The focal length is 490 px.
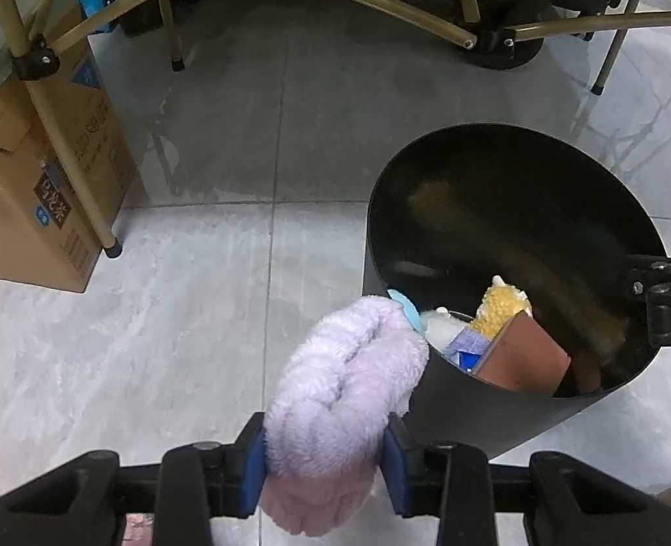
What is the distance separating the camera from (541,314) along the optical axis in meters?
0.468

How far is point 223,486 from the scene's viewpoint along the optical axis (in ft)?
0.305

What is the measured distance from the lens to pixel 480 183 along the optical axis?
396mm

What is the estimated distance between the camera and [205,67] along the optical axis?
2.728ft

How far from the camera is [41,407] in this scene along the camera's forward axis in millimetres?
492

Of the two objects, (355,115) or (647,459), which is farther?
(355,115)

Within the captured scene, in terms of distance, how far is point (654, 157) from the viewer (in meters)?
0.754

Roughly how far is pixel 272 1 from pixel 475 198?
0.818 m

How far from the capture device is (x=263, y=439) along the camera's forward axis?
0.123 metres

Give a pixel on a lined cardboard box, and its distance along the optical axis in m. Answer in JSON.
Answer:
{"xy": [25, 181], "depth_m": 0.424}

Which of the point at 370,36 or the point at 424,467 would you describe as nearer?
the point at 424,467

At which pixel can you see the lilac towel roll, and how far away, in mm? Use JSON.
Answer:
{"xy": [341, 390], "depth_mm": 141}

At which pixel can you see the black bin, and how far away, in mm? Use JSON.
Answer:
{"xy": [468, 410], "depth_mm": 276}

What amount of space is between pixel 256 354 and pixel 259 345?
0.012 meters

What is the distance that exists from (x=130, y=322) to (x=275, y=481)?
49.1 centimetres

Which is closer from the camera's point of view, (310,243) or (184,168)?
(310,243)

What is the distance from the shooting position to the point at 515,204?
407 mm

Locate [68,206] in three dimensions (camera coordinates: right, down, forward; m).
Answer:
(-0.314, -0.083, 0.512)

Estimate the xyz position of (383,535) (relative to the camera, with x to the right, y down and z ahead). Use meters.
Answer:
(0.049, 0.261, 0.437)

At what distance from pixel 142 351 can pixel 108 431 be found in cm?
10.4
